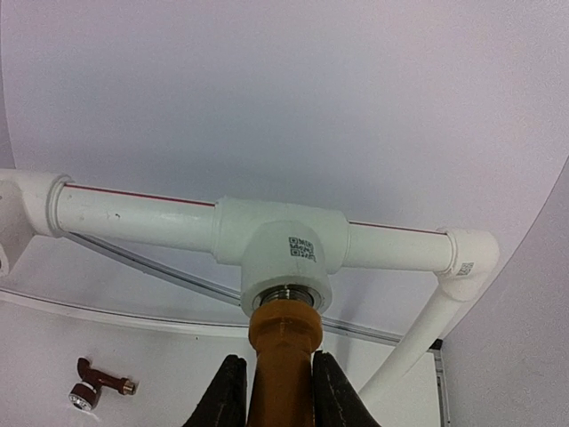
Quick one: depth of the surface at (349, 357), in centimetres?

52.5 cm

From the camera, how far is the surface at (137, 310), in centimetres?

51.9 cm

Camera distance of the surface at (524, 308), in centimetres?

36.4 cm

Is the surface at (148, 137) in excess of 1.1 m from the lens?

no

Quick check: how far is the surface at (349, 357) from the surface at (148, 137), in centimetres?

54.1 cm

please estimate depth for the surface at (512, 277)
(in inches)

16.6 in

